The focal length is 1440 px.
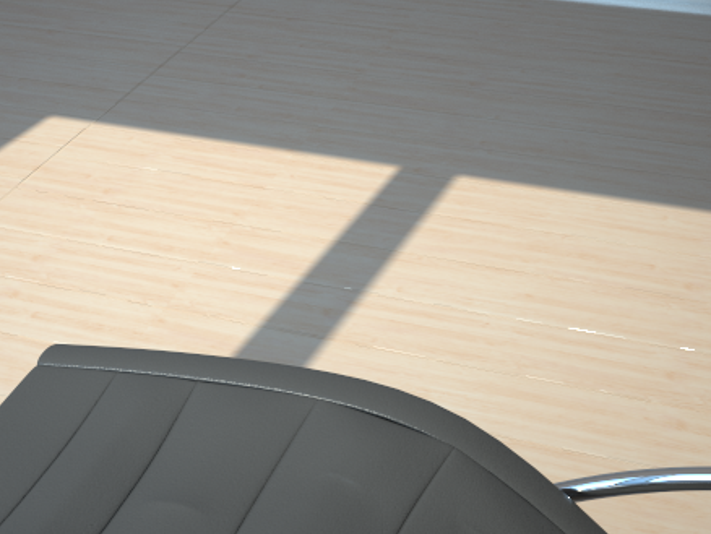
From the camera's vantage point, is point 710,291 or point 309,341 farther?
point 710,291

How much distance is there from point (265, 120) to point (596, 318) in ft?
4.97

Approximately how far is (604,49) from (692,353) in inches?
82.9

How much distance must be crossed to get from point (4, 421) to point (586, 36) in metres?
3.91

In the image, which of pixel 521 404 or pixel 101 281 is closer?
pixel 521 404

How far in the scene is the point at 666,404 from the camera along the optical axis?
3.36 meters

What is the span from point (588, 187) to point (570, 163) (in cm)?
17

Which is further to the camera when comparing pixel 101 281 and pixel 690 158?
pixel 690 158

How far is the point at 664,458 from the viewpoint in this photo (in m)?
3.19

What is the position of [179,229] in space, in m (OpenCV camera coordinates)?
(-0.50, -0.10, 4.05)

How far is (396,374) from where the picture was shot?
3.43m

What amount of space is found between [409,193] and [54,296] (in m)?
1.15

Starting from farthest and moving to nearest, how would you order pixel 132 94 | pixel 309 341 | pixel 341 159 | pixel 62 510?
pixel 132 94 → pixel 341 159 → pixel 309 341 → pixel 62 510

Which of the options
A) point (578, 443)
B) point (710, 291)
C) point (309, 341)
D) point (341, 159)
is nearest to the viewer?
point (578, 443)

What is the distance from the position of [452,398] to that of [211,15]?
278 cm

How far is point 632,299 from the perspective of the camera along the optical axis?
3.78 metres

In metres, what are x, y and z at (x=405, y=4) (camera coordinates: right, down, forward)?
(0.20, -1.07, 5.84)

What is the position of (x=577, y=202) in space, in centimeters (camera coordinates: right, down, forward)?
(64, -19, 427)

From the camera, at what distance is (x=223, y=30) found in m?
5.53

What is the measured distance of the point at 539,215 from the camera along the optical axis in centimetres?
419

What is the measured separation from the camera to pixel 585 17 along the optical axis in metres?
5.73

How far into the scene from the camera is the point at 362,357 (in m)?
3.49

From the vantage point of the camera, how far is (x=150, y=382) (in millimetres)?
2097
